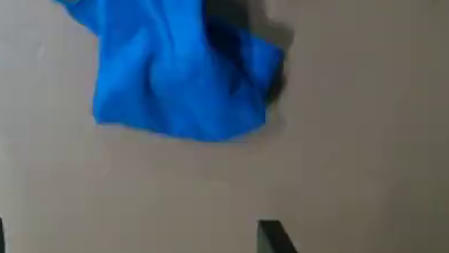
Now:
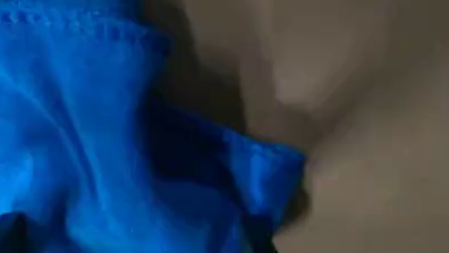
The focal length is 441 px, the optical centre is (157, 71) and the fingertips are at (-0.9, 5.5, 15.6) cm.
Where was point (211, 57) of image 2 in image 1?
out of view
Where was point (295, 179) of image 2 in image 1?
[277, 64]
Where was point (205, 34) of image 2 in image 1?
out of view
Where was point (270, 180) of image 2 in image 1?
[263, 62]
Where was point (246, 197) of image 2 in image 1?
[250, 74]
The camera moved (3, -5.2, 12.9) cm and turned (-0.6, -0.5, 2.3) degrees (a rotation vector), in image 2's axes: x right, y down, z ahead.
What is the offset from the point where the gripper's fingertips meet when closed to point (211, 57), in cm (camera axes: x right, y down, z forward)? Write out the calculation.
Same point in image 1: out of view, so can't triangulate
Depth by eye ≈ 15.5 cm
Right of the camera = (x - centre x) · depth / focal length = (211 - 157) · 15.5 / 441 = 1.9 cm
Down from the camera = (y - centre y) · depth / focal length = (57 - 71) · 15.5 / 441 = -0.5 cm
From the fingertips = (right, down, depth) - fingertips = (1.9, -0.5, 15.5) - (-0.9, 5.5, 15.6) = (2.8, -6.0, -0.1) cm
Between the fingers? no
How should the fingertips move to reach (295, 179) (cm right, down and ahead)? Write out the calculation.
Same point in image 1: (277, 64)
Lens distortion: small
Corrected for the turn = (277, 64) rotated by (0.6, 0.5, -2.3) degrees = (281, 54)
Shift in y = 54 - 179 = -125 px
Pixels from centre = 54 - 71 = -17 px
Depth = (focal length · move down - pixels from centre · move ahead) / shift = (441 · (-5.2) - (-17) · 12.9) / (-125) = (-2293.2 - (-219.3)) / (-125) = -2073.9 / (-125) = 16.6 cm
Right of the camera = (x - centre x) · depth / focal length = (295 - 157) · 16.6 / 441 = 5.2 cm
Down from the camera = (y - centre y) · depth / focal length = (179 - 71) · 16.6 / 441 = 4.1 cm
From the fingertips = (right, down, depth) - fingertips = (5.2, 4.1, 16.6) - (-0.9, 5.5, 15.6) = (6.1, -1.4, 1.0) cm
Between the fingers? no
